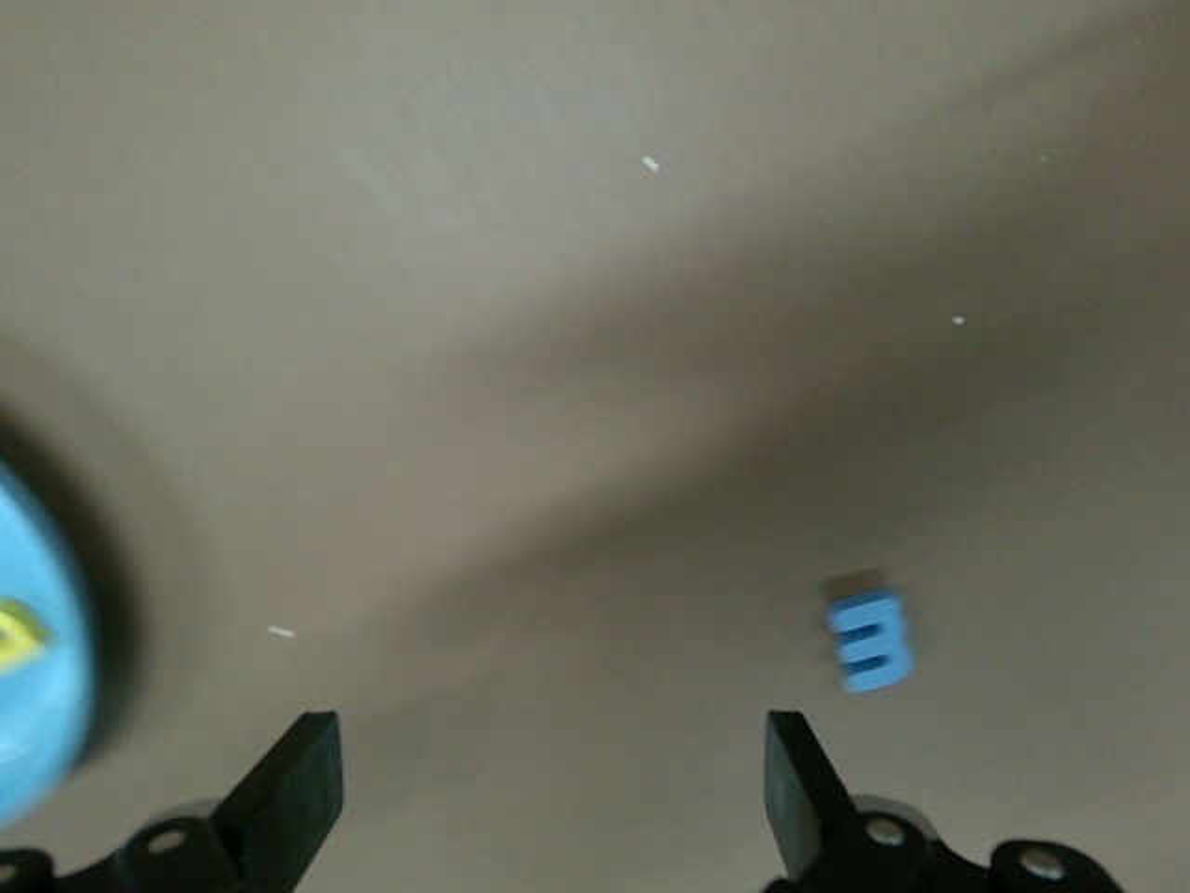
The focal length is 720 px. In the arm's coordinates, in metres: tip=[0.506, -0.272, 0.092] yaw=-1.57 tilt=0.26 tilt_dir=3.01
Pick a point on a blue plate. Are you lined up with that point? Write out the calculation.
Blue plate: at (47, 633)
Going straight down, the gripper lands at: (580, 537)
Error right in the picture ~ -0.197 m
Error up in the picture ~ -0.033 m
Picture right, in the arm's axes = (cos(yaw), sin(yaw)) = (cos(-1.57), sin(-1.57)) = (0.001, -1.000)
Picture up, in the arm's axes = (-sin(yaw), cos(yaw)) = (1.000, 0.001)
Move = error right * picture right + error up * picture up = -0.197 * (0.001, -1.000) + (-0.033) * (1.000, 0.001) = (-0.033, 0.197) m
Goal = tip + move = (0.506, -0.272) + (-0.033, 0.197) = (0.473, -0.075) m
Distance to move = sqrt((-0.033)**2 + 0.197**2) = 0.200 m
Lined up (within 0.02 m)? 0.200 >= 0.02, so no
